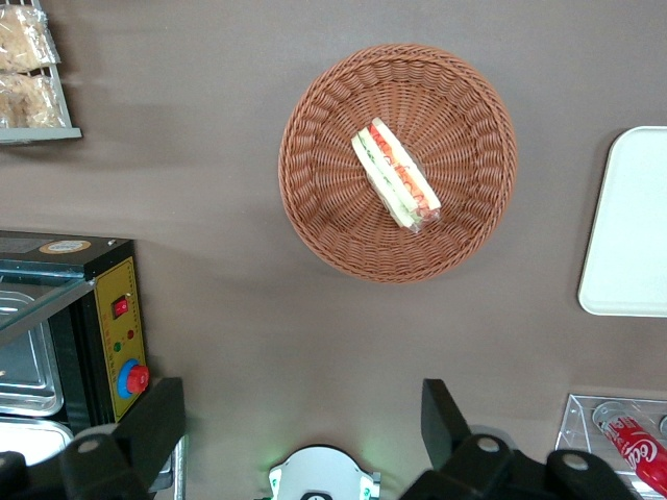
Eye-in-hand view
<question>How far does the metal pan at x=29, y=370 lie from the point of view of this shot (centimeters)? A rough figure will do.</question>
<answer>57 centimeters</answer>
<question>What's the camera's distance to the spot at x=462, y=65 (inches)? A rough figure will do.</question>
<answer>18 inches</answer>
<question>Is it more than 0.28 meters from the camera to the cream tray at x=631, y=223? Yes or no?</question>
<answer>yes</answer>
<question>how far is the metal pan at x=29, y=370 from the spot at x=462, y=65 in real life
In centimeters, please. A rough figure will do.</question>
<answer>70 centimeters</answer>
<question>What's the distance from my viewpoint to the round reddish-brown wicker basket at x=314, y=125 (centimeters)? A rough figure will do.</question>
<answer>52 centimeters</answer>
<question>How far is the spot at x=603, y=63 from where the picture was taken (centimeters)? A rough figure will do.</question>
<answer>50 centimeters</answer>
